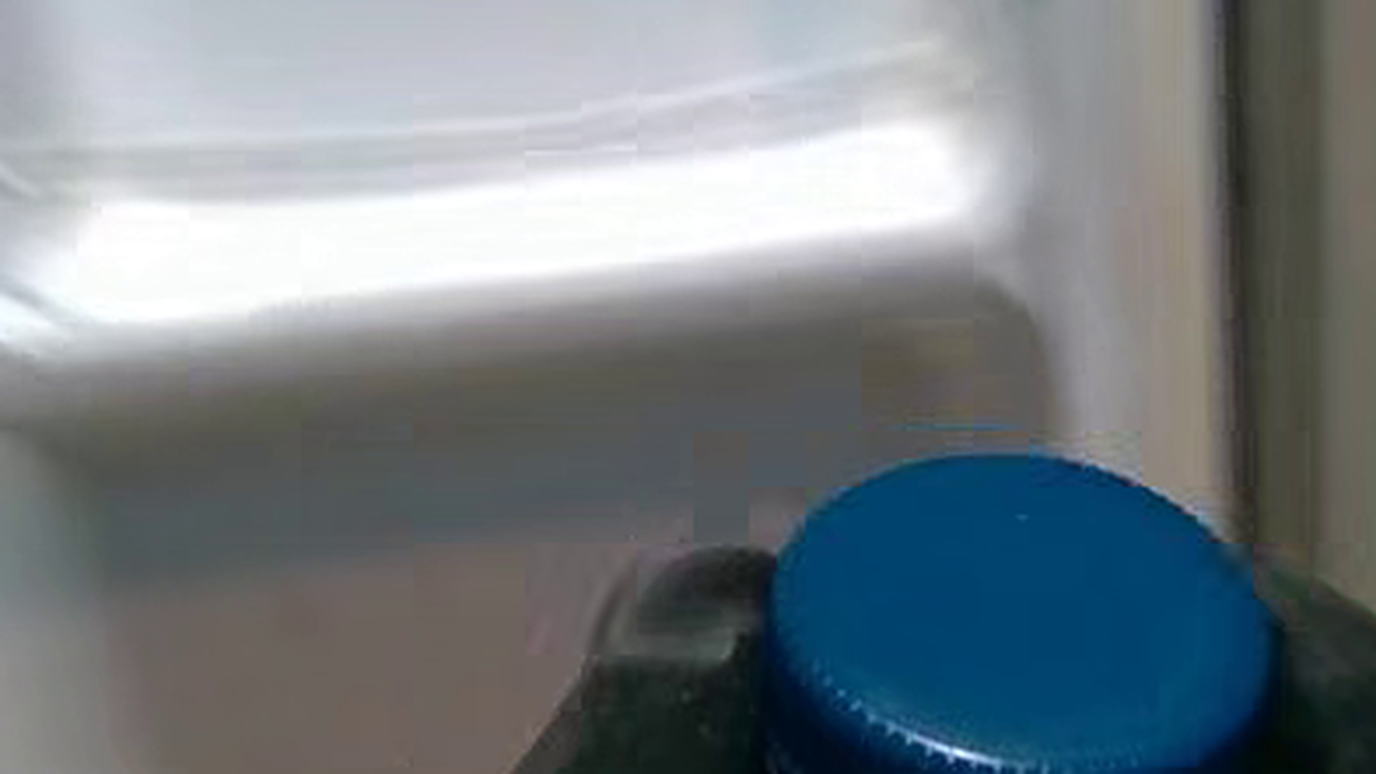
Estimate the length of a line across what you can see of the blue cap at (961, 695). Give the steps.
Actual span ~ 2.6 cm
Edges: (768, 695), (1262, 695)
Span in pixels = 1262 - 768 = 494 px
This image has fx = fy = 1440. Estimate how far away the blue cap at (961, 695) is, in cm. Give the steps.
Distance = focal length * actual span / span in pixels = 1440 * 2.6 / 494 = 7.6 cm
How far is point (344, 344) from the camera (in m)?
0.28
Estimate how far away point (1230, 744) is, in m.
0.07
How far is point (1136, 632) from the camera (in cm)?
7.7
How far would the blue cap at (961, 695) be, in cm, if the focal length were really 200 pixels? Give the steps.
Distance = focal length * actual span / span in pixels = 200 * 2.6 / 494 = 1.1 cm
